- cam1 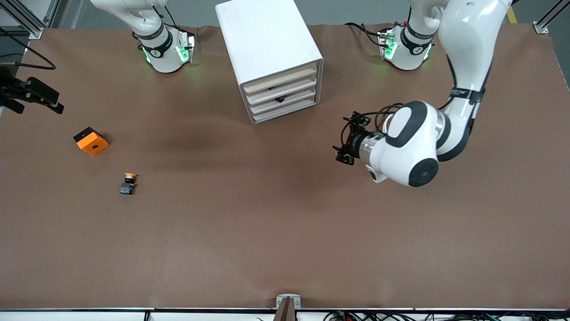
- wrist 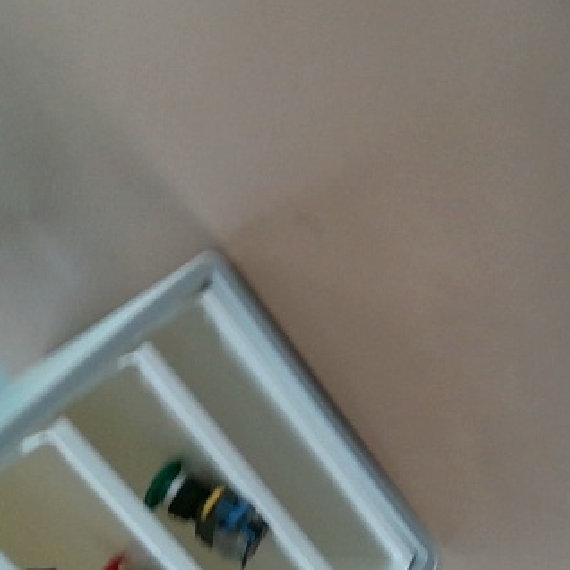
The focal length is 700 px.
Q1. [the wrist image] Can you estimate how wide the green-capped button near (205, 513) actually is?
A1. Approx. 35 mm.

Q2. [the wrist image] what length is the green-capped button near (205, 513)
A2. Approx. 80 mm.

